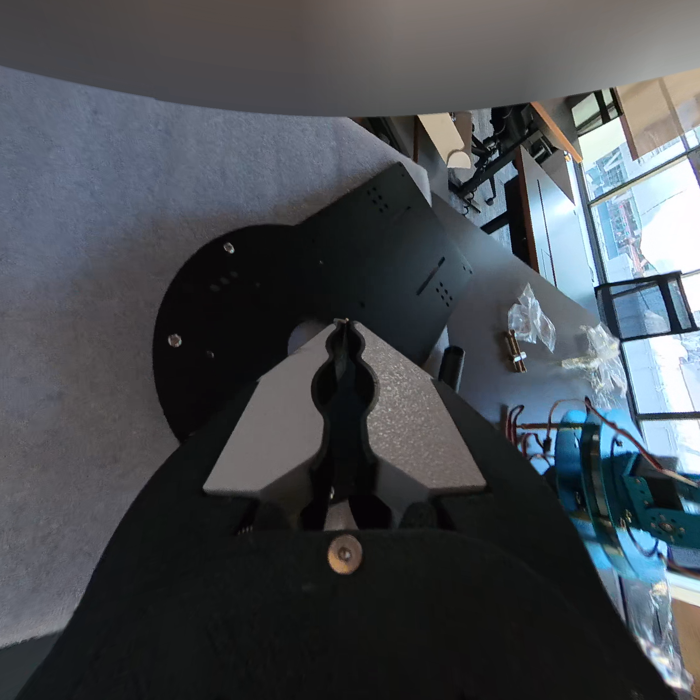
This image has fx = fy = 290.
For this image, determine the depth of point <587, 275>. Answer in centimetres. 187
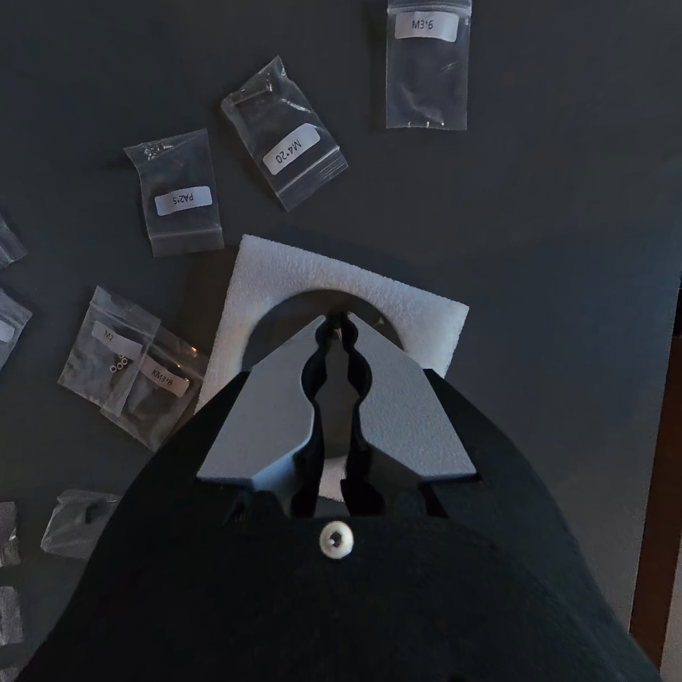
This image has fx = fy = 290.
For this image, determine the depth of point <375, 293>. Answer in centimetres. 14
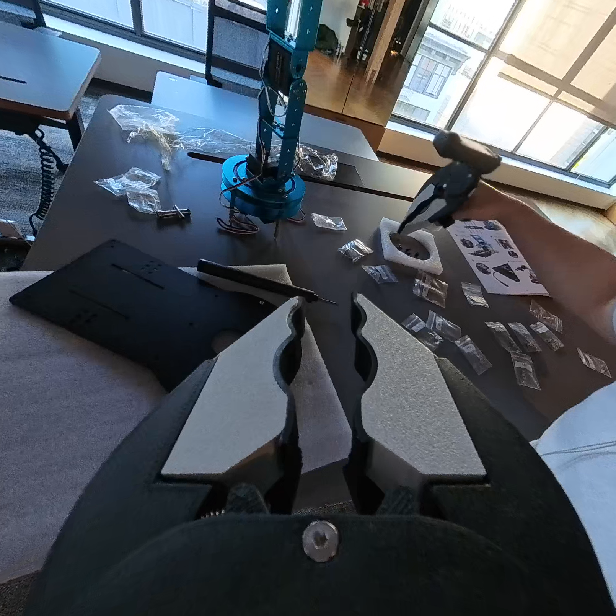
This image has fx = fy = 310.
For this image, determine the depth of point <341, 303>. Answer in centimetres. 45
